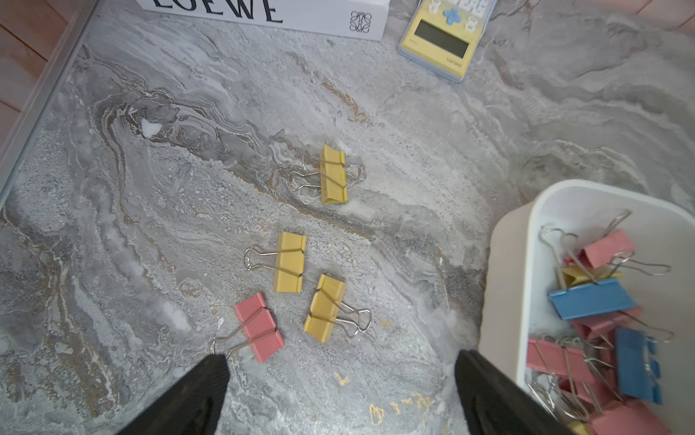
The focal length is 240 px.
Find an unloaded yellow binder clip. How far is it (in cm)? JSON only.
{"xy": [288, 268], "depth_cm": 21.7}
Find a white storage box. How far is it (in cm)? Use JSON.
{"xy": [577, 206], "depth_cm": 21.6}
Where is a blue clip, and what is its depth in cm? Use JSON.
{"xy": [587, 299], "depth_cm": 21.6}
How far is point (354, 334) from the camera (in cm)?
22.7
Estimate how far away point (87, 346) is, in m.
0.210
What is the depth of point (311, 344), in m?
0.223
